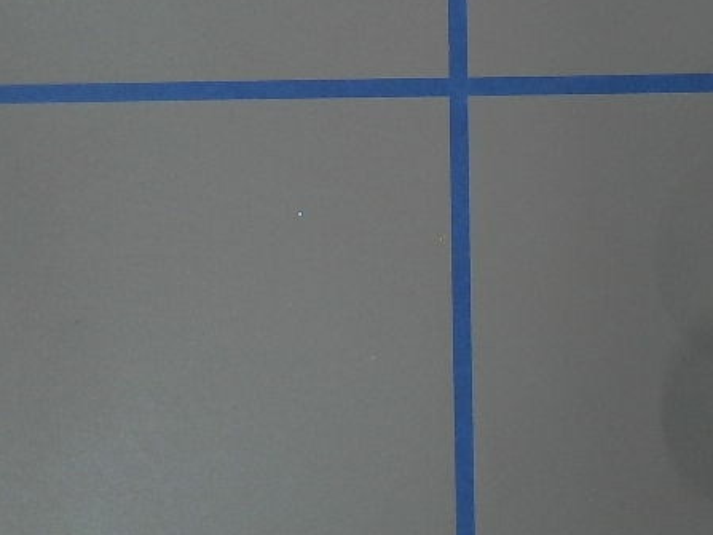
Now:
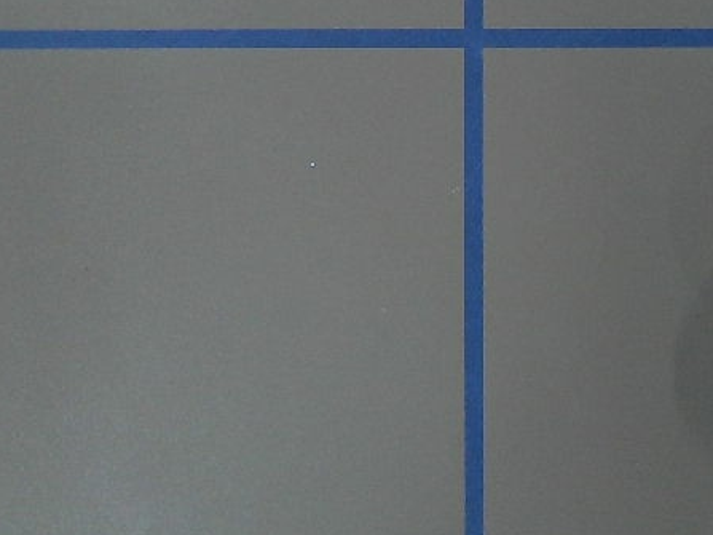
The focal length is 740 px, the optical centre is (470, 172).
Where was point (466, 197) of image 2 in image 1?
[453, 244]
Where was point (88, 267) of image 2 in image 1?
[79, 319]
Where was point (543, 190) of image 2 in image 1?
[529, 237]
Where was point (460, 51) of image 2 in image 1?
[445, 100]
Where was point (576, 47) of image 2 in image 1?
[560, 94]
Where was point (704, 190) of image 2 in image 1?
[689, 235]
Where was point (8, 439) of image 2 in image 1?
[2, 491]
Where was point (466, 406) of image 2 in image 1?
[456, 452]
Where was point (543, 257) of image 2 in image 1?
[530, 304]
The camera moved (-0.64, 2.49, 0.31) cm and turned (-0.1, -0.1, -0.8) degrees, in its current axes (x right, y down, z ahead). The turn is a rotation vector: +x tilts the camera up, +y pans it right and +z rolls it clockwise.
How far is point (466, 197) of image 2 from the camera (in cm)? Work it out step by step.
In image 1: (453, 244)
Lens distortion: small
Corrected for the turn = (453, 244) rotated by (0.1, 0.1, 0.8) degrees = (453, 242)
Shift in y = 242 - 197 = 45 px
Pixels from centre = 242 - 172 = 70 px
Depth = (focal length * move down - pixels from centre * move ahead) / shift = (740 * 2.49 - 70 * 0.31) / 45 = (1842.6 - 21.7) / 45 = 1820.9 / 45 = 40.5 cm
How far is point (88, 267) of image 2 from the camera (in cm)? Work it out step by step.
In image 1: (79, 319)
Lens distortion: small
Corrected for the turn = (79, 319) rotated by (0.1, 0.1, 0.8) degrees = (79, 312)
Shift in y = 312 - 267 = 45 px
Pixels from centre = 312 - 172 = 140 px
Depth = (focal length * move down - pixels from centre * move ahead) / shift = (740 * 2.49 - 140 * 0.31) / 45 = (1842.6 - 43.4) / 45 = 1799.2 / 45 = 40.0 cm
